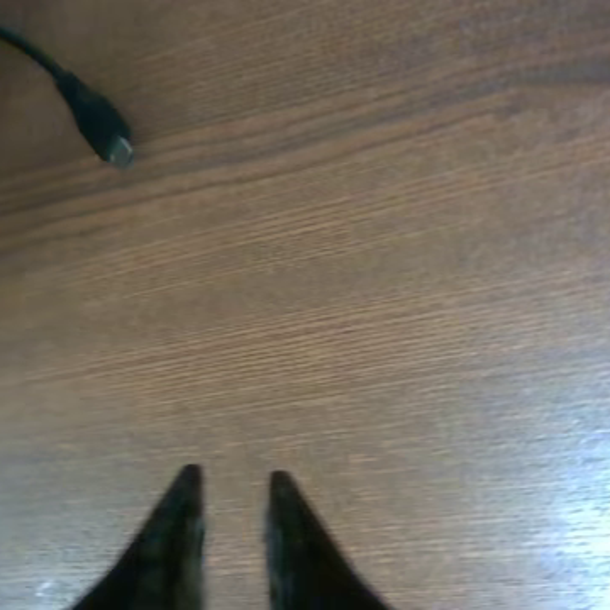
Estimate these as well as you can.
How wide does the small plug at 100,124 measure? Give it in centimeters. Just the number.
2
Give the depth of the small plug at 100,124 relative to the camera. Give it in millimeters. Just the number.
254
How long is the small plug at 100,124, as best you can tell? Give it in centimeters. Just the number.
5
